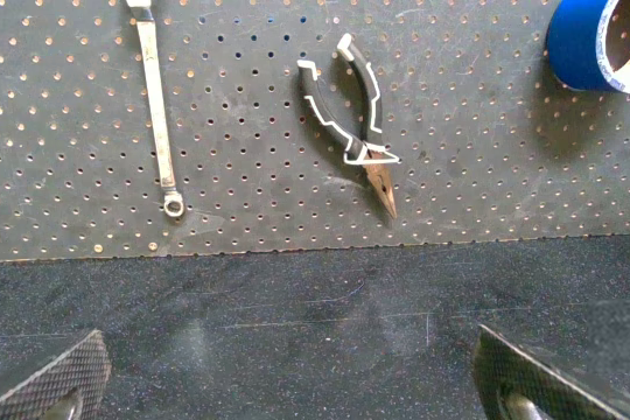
**Tell me how to nudge the arm so it's aiming right at the wrench @ [158, 105]. [centimetres] Answer in JSON. Count left and up as positive.**
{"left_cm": 11.6, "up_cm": 1.3}

**Could you work out how far sideways the hand has to go to line up with the pliers @ [378, 176]? [centimetres] Answer in JSON. Use signs: + is left.**
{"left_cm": -7.3}

